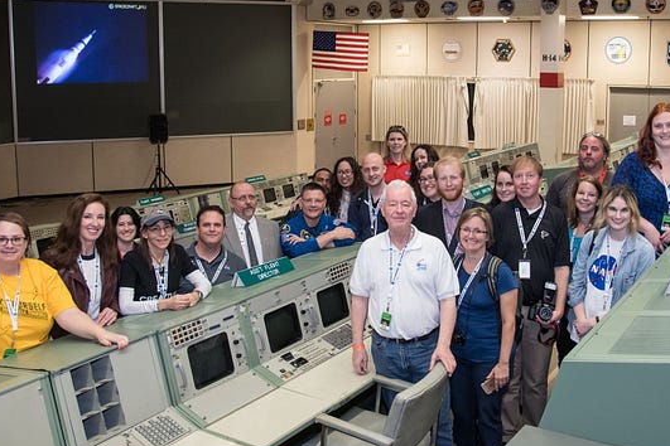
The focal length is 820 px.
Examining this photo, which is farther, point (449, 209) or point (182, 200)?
point (182, 200)

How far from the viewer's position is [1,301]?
3407mm

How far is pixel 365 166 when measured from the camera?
18.7ft

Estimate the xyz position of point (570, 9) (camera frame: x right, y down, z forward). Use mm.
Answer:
(3310, -3003, 11269)

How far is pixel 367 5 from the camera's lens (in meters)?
13.2

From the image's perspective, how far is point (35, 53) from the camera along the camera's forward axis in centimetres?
1239

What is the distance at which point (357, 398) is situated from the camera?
183 inches

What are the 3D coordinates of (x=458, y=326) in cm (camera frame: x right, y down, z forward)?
(58, 49, 388)

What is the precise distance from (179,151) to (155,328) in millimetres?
10258

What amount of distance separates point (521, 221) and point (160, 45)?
10.1m

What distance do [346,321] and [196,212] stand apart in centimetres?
308

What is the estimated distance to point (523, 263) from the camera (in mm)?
4081

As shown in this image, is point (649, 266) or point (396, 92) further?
point (396, 92)

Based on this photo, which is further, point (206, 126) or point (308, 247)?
point (206, 126)

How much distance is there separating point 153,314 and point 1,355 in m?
0.63

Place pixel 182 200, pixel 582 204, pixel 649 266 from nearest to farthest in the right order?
pixel 649 266
pixel 582 204
pixel 182 200

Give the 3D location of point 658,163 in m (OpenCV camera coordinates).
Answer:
(1.61, -0.30, 4.01)

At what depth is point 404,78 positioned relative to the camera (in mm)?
14725

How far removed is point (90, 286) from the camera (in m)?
4.04

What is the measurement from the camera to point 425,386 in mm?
3333

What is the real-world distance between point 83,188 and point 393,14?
5556mm

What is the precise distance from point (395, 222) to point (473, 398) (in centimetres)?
101

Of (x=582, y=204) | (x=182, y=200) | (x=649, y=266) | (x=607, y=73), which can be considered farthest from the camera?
(x=607, y=73)
